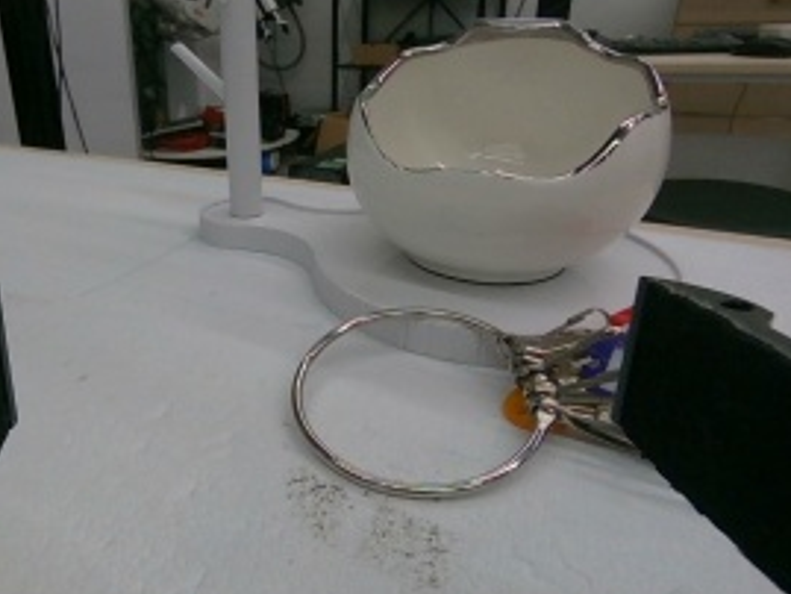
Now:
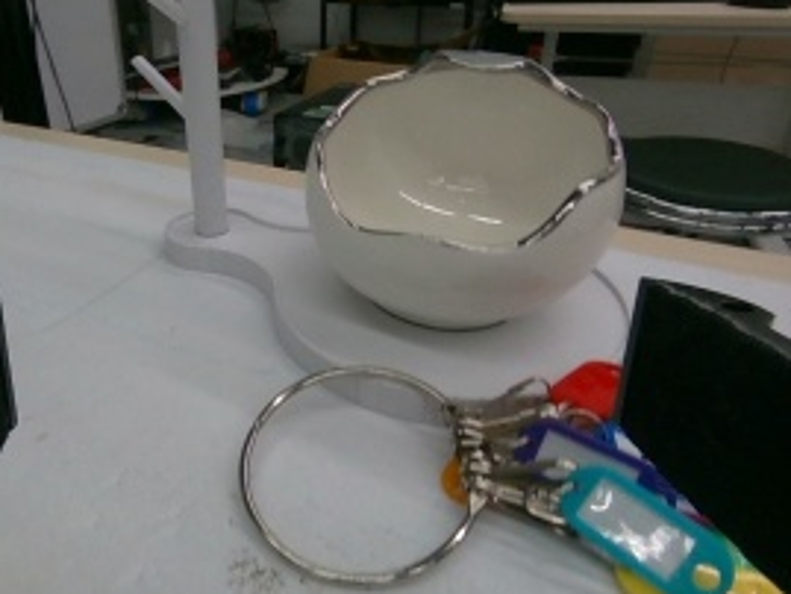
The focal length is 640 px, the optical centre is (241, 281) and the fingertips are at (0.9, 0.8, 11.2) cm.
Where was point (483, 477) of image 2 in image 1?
[549, 397]
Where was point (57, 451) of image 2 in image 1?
[99, 389]
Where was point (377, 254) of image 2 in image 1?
[426, 196]
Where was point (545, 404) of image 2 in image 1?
[607, 328]
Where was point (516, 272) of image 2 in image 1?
[566, 208]
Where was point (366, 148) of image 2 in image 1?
[405, 115]
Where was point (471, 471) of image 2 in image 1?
[536, 392]
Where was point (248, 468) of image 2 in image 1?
[301, 398]
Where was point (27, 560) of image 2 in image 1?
[74, 476]
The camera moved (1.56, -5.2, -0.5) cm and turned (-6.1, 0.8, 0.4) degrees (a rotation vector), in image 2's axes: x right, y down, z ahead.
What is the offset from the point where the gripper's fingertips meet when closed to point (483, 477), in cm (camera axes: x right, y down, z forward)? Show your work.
Match in image 1: (549, 397)
Lens distortion: small
Corrected for the turn = (549, 397) rotated by (6.1, -0.8, -0.4) degrees = (535, 325)
Shift in y = 325 - 477 = -152 px
Pixels from centre = 325 - 281 = 44 px
Depth = (focal length × move down - pixels from centre × move ahead) / shift = (640 × (-5.2) - 44 × (-0.5)) / (-152) = (-3328 - (-22)) / (-152) = -3306 / (-152) = 21.8 cm
Right of the camera = (x - centre x) × depth / focal length = (483 - 241) × 21.8 / 640 = 8.2 cm
Down from the camera = (y - centre y) × depth / focal length = (477 - 281) × 21.8 / 640 = 6.7 cm
From the fingertips = (right, down, depth) - fingertips = (8.2, 6.7, 21.8) - (0.9, 0.8, 11.2) = (7.3, 5.9, 10.6) cm
Between the fingers? no
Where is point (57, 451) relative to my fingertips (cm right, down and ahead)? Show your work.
Match in image 1: (99, 389)
Lens distortion: small
Corrected for the turn = (99, 389) rotated by (6.1, -0.8, -0.4) degrees = (92, 321)
Shift in y = 321 - 451 = -130 px
Pixels from centre = 321 - 281 = 40 px
Depth = (focal length × move down - pixels from centre × move ahead) / shift = (640 × (-5.2) - 40 × (-0.5)) / (-130) = (-3328 - (-20)) / (-130) = -3308 / (-130) = 25.4 cm
Right of the camera = (x - centre x) × depth / focal length = (57 - 241) × 25.4 / 640 = -7.3 cm
Down from the camera = (y - centre y) × depth / focal length = (451 - 281) × 25.4 / 640 = 6.7 cm
From the fingertips = (right, down, depth) - fingertips = (-7.3, 6.7, 25.4) - (0.9, 0.8, 11.2) = (-8.2, 5.9, 14.2) cm
Between the fingers? no
